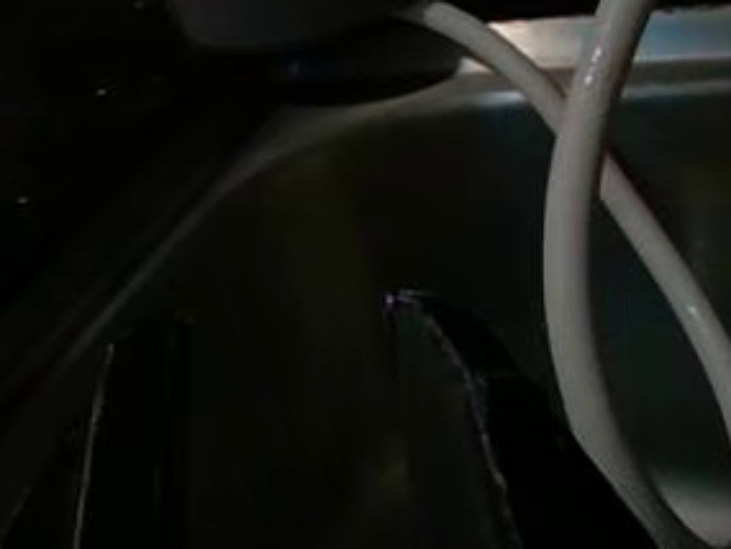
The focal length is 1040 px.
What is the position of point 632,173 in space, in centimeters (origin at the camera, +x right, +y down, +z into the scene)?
(8.9, -3.5, 36.6)

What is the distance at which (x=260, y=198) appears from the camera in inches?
15.17

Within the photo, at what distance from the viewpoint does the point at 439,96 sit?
1.273 feet

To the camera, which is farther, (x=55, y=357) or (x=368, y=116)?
(x=368, y=116)

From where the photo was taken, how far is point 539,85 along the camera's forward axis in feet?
1.160

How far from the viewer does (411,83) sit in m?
0.395

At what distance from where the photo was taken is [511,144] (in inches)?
15.06

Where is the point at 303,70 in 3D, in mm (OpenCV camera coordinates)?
(-25, -81, 408)

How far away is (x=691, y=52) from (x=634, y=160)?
4.0cm

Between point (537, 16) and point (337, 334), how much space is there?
0.143m

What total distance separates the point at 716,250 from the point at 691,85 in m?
0.058

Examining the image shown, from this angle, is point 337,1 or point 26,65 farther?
point 26,65

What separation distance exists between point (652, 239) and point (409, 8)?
0.399ft

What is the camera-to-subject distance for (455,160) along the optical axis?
0.392 metres

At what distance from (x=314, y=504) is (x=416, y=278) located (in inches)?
3.97

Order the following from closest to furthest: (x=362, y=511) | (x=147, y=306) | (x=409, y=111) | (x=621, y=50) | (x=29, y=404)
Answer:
(x=621, y=50) < (x=29, y=404) < (x=147, y=306) < (x=409, y=111) < (x=362, y=511)

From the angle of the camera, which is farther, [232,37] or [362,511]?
[362,511]

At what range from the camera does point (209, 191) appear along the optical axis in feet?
1.229

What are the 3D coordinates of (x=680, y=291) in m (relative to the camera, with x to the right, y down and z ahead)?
(0.089, 0.004, 0.314)

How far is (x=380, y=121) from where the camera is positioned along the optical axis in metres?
0.393

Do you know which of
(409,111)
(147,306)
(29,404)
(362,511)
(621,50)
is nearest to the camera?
(621,50)

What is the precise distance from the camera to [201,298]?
363mm

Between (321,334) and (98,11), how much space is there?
202mm
